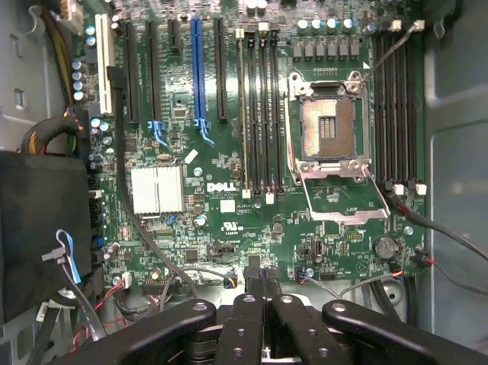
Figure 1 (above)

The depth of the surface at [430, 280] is 11 in.
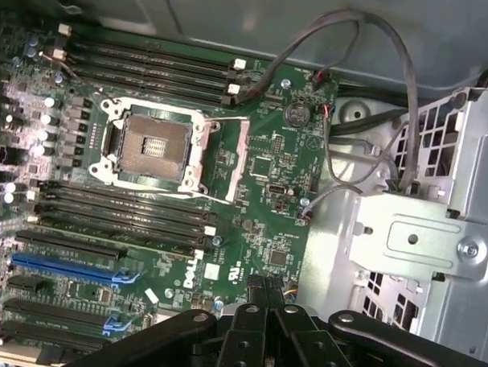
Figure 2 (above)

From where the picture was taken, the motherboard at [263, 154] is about 11 in away.
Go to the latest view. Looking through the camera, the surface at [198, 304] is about 11 in away.
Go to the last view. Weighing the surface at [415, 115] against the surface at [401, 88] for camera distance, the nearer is the surface at [415, 115].
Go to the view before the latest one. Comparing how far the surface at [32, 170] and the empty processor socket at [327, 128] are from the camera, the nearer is the surface at [32, 170].
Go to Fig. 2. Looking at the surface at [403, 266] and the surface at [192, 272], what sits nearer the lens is the surface at [403, 266].
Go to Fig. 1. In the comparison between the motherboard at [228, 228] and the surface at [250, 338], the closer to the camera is the surface at [250, 338].
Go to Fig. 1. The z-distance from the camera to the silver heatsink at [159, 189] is 11 in.
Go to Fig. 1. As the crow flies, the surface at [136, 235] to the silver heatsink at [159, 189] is 2 in.
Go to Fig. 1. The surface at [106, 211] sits 11 in from the camera.
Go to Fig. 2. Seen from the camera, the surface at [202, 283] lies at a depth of 11 in.
